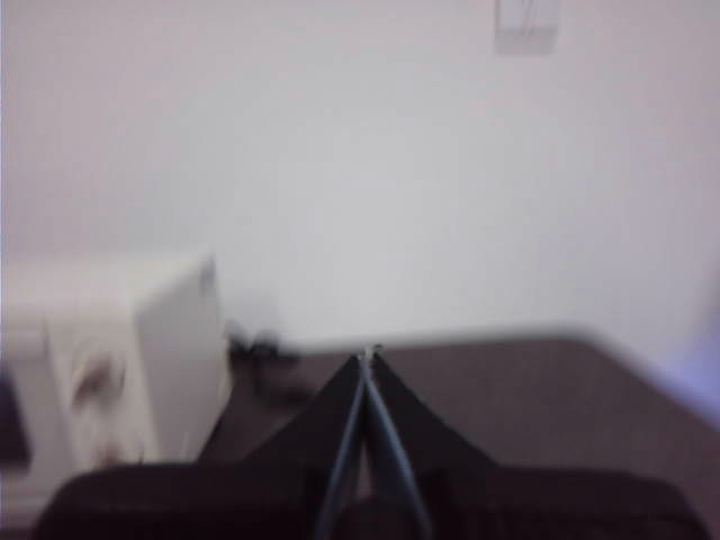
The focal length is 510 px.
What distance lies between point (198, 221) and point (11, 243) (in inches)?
10.33

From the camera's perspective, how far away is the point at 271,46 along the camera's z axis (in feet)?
2.267

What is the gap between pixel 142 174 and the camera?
723 mm

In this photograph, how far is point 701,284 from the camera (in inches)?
32.82

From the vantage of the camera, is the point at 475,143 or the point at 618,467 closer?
the point at 618,467

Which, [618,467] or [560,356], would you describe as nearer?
[618,467]

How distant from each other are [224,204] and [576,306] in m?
0.578

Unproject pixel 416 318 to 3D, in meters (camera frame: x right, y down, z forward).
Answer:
(0.077, 0.083, 0.822)

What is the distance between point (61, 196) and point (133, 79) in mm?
195

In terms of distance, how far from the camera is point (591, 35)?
72.3 centimetres

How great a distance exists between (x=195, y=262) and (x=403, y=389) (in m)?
0.432

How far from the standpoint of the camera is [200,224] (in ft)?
2.461

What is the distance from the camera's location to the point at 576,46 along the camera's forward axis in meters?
0.726

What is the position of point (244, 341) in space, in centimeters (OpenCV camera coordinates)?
(-19.3, 11.4, 78.6)

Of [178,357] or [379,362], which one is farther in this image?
[178,357]

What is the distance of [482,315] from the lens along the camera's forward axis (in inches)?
32.52

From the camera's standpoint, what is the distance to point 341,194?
2.485ft
